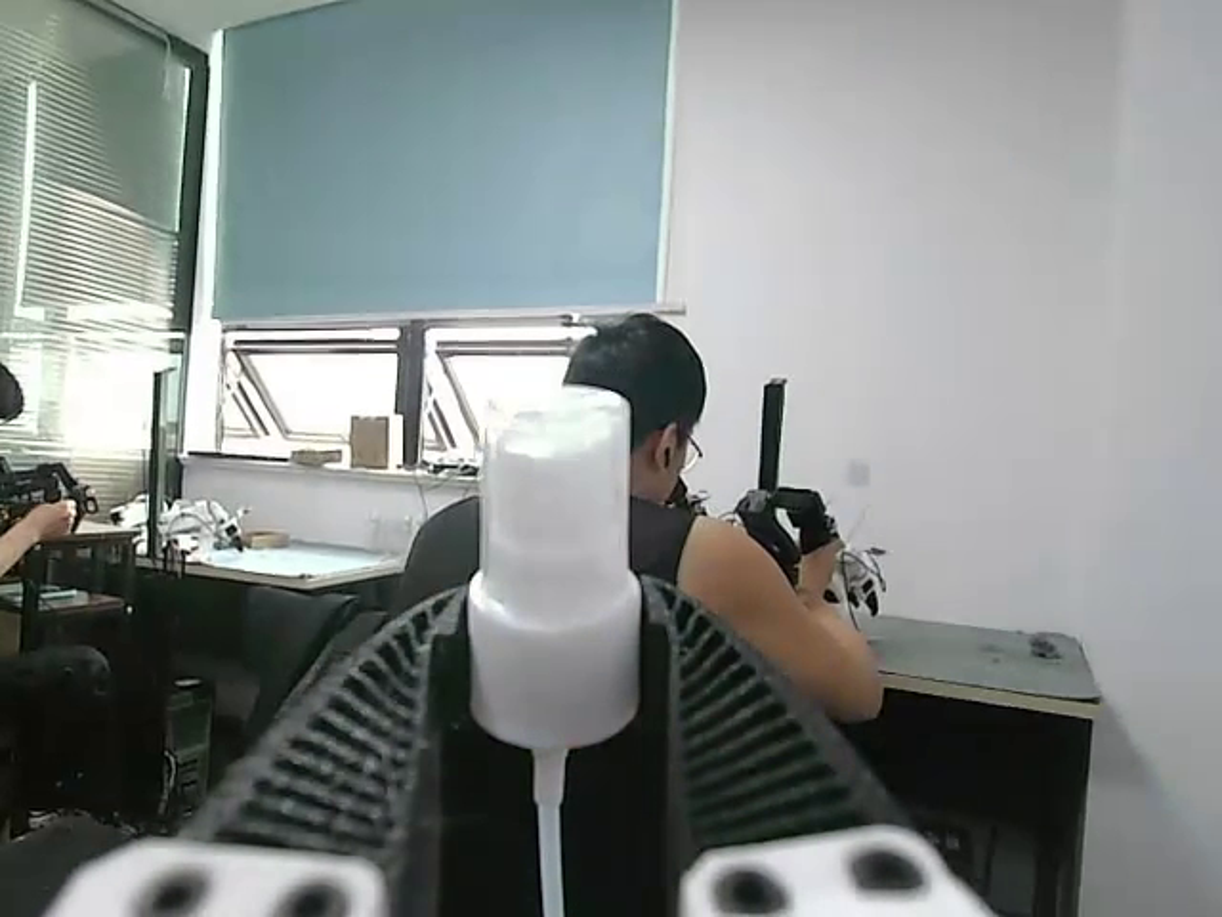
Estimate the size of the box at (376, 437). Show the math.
Actual size ≈ 16.4 cm
Edges: (376, 417), (376, 469)
Size in pixels = 469 - 417 = 52 px
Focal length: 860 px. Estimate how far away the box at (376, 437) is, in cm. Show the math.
Distance from the camera = focal length * actual size / size in pixels = 860 * 16.4 / 52 = 271.2 cm
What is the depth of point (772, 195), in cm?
207.1
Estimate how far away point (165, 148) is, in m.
2.96
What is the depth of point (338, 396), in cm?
282.7
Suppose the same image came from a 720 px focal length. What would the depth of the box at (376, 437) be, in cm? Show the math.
Distance from the camera = focal length * actual size / size in pixels = 720 * 16.4 / 52 = 227.1 cm
